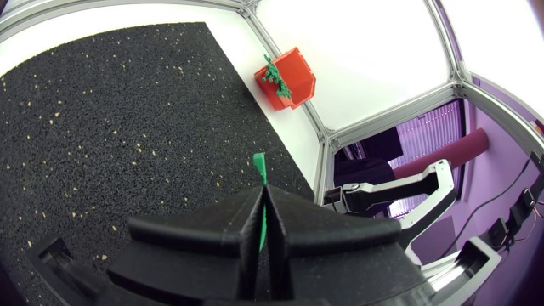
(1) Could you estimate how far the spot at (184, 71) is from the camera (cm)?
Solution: 30.7 cm.
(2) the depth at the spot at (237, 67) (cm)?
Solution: 48.6 cm.
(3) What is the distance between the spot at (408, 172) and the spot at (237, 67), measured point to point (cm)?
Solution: 248.4 cm.
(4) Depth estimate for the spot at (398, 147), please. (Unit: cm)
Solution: 170.5 cm.
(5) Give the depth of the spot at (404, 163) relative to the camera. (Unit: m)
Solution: 2.470 m.
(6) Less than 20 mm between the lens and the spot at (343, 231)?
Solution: No.
